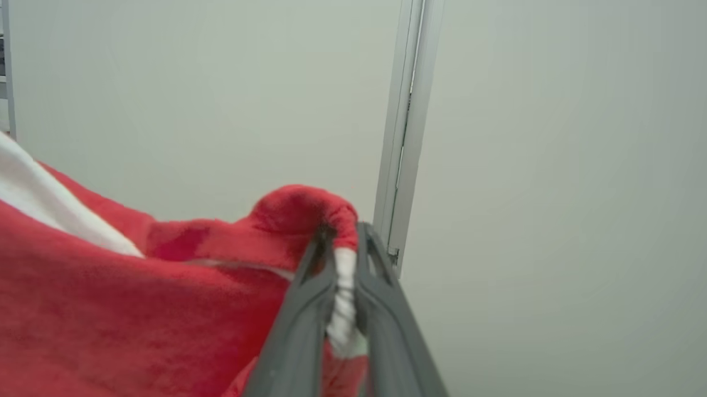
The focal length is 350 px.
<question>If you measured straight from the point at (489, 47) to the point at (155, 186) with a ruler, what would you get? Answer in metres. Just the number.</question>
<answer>0.747</answer>
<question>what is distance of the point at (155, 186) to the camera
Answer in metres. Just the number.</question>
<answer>0.793</answer>
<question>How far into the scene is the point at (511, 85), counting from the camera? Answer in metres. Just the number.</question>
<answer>0.587</answer>
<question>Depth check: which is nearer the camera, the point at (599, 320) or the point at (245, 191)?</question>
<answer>point at (599, 320)</answer>
